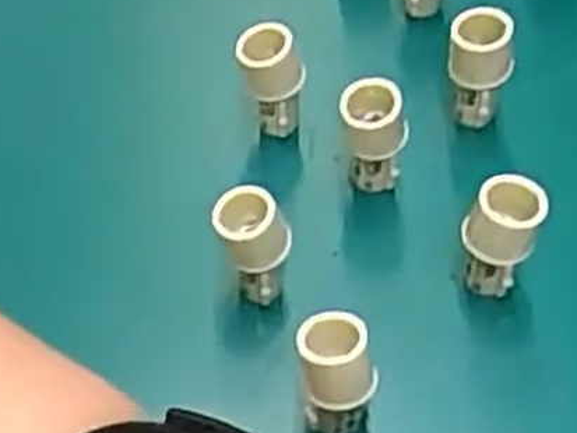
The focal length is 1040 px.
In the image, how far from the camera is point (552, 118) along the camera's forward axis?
0.384 metres

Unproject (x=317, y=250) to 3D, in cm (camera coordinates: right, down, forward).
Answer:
(1.0, 1.2, 37.6)

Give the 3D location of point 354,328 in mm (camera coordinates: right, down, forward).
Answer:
(17, 30, 288)

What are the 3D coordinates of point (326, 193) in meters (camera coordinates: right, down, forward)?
(0.013, -0.008, 0.376)

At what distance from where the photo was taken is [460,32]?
13.81 inches

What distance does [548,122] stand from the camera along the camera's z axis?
0.384 m

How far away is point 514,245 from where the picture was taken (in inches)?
12.36

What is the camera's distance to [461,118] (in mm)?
377

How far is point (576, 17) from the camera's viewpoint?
15.91 inches

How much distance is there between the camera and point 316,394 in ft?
0.942

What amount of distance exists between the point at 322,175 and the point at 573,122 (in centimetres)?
8.7

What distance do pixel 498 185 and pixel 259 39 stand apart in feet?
0.306

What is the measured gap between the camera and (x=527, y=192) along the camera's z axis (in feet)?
1.031

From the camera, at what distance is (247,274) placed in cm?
32.7

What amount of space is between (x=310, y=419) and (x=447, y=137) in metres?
0.126
